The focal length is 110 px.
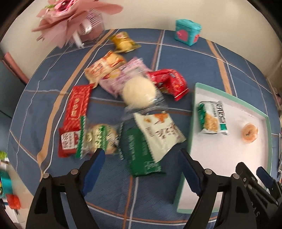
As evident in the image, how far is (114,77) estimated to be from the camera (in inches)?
7.49

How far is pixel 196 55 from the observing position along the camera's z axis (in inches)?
10.08

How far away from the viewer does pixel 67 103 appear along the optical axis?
0.219m

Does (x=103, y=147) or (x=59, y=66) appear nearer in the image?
(x=103, y=147)

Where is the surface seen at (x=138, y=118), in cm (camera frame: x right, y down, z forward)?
(-0.3, -0.3, 14.2)

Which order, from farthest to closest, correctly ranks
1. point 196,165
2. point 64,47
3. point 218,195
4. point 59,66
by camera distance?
point 64,47
point 59,66
point 218,195
point 196,165

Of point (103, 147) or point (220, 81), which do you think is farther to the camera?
point (220, 81)

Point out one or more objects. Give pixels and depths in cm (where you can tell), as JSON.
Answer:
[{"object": "long red bar", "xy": [75, 109], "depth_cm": 19.9}, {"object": "green-and-white snack pack", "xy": [212, 118], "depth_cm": 15.6}, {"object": "pink bouquet", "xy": [74, 19]}, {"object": "red pack", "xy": [167, 82], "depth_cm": 17.9}, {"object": "teal toy box", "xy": [187, 31]}, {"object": "yellow jelly cup", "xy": [249, 133]}]

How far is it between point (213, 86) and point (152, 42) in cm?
23.4

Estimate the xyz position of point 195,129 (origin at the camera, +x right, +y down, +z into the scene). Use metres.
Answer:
(0.100, 0.016, 0.179)

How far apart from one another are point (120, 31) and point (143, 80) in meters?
0.374

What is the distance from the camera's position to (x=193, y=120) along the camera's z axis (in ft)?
0.516

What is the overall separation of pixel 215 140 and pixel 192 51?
276 mm

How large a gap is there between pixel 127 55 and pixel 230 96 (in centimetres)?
28.0

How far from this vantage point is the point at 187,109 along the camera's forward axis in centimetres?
19.6

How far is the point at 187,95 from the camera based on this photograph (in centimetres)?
20.7

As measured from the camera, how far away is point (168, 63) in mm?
242

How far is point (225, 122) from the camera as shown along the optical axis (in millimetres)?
150
